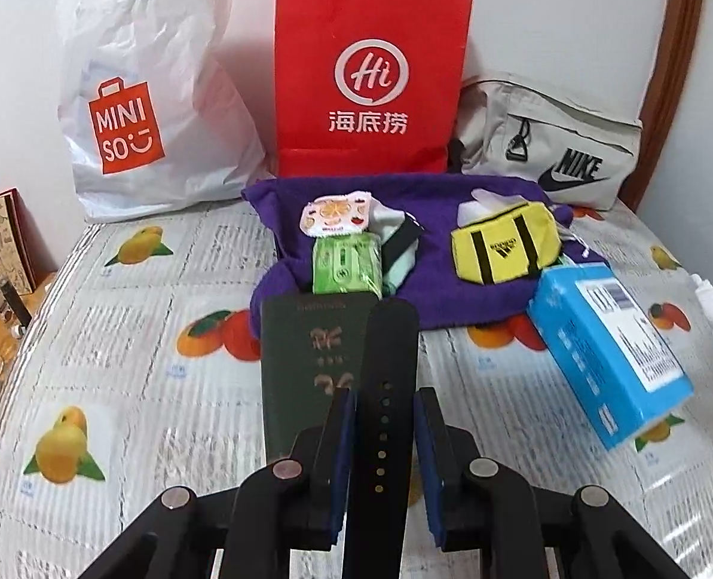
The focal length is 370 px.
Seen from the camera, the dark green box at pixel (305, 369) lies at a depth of twenty centimetres.
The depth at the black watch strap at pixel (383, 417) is twelve centimetres.
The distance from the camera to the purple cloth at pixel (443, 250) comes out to thirty-eight centimetres.
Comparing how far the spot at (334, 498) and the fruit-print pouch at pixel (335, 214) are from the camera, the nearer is the spot at (334, 498).
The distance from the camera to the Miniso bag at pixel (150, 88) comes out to twenty-eight centimetres.
